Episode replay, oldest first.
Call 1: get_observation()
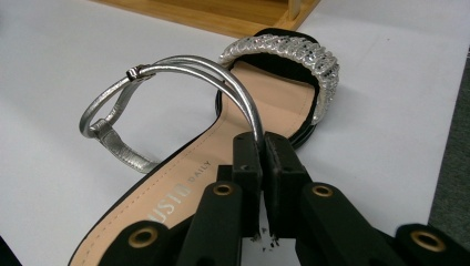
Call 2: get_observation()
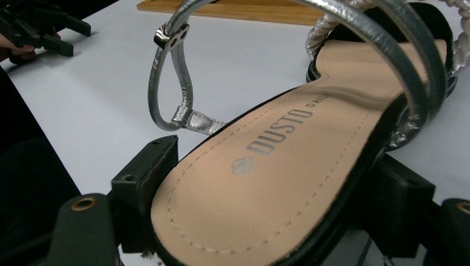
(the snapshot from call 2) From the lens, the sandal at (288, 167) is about 71 mm away.
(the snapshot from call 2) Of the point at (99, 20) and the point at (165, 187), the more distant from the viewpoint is the point at (99, 20).
